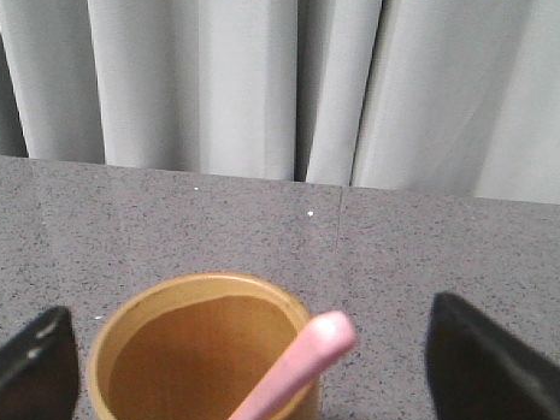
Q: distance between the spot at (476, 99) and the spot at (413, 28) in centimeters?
10.1 cm
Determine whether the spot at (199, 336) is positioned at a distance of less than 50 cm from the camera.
yep
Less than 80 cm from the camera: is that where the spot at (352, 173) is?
yep
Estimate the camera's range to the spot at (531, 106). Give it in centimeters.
52.4 cm
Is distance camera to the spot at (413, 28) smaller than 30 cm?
nope
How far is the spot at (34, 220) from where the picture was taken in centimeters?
49.4 cm
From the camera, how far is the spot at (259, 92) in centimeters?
51.1 cm
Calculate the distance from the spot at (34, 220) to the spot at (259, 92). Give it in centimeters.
22.1 cm
